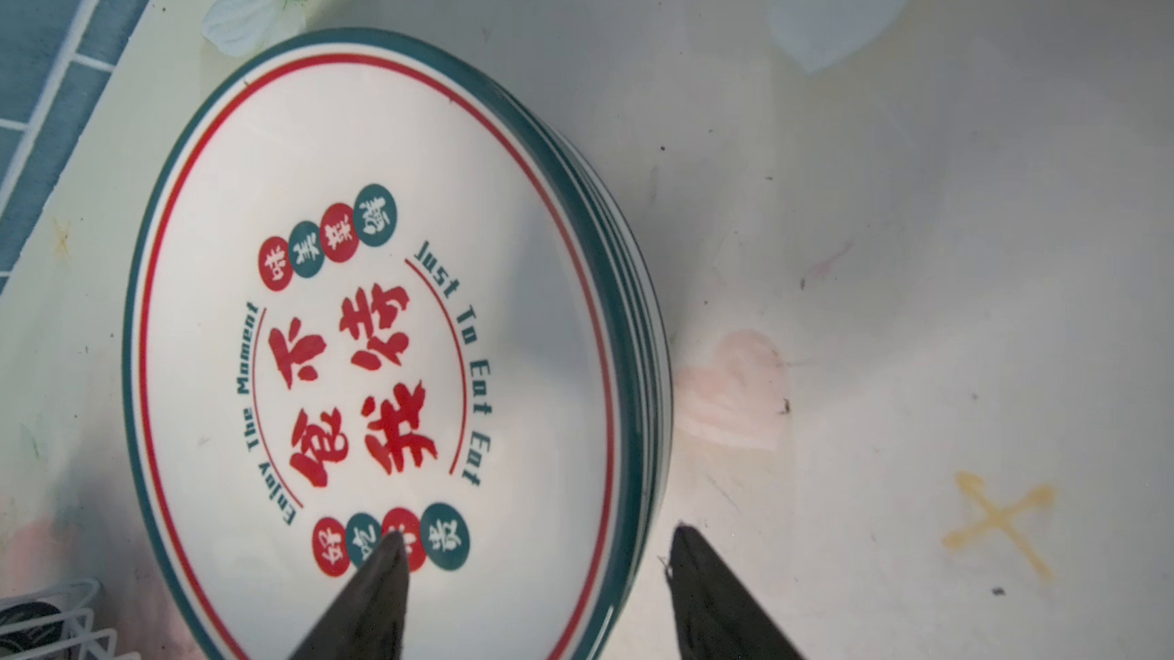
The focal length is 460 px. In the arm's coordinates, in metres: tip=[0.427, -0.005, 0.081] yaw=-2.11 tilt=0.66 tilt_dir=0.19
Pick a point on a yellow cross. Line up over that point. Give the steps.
Yellow cross: at (1040, 496)
Going straight down, the gripper lands at: (563, 515)
Offset right in the image ~ 0.103 m
Offset up in the image ~ 0.003 m
Image right, in the arm's axes = (cos(yaw), sin(yaw)) = (cos(-2.11), sin(-2.11)) = (-0.513, -0.858)
Image up, in the arm's axes = (-sin(yaw), cos(yaw)) = (0.858, -0.513)
Move = offset right * image right + offset up * image up = 0.103 * (-0.513, -0.858) + 0.003 * (0.858, -0.513) = (-0.050, -0.090) m
New position = tip + move = (0.427, -0.005) + (-0.050, -0.090) = (0.377, -0.095) m
Length of the move = sqrt((-0.050)**2 + (-0.090)**2) = 0.103 m
Lined up before moving (within 0.02 m)? 0.103 >= 0.02, so no
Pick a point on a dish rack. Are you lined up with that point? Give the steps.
Dish rack: at (17, 637)
Going straight down, the gripper lands at: (563, 515)
Offset right in the image ~ -0.351 m
Offset up in the image ~ -0.138 m
Image right, in the arm's axes = (cos(yaw), sin(yaw)) = (cos(-2.11), sin(-2.11)) = (-0.513, -0.858)
Image up, in the arm's axes = (-sin(yaw), cos(yaw)) = (0.858, -0.513)
Move = offset right * image right + offset up * image up = -0.351 * (-0.513, -0.858) + (-0.138) * (0.858, -0.513) = (0.062, 0.372) m
New position = tip + move = (0.427, -0.005) + (0.062, 0.372) = (0.489, 0.367) m
Length of the move = sqrt(0.062**2 + 0.372**2) = 0.377 m
Lined up (within 0.02 m)? 0.377 >= 0.02, so no
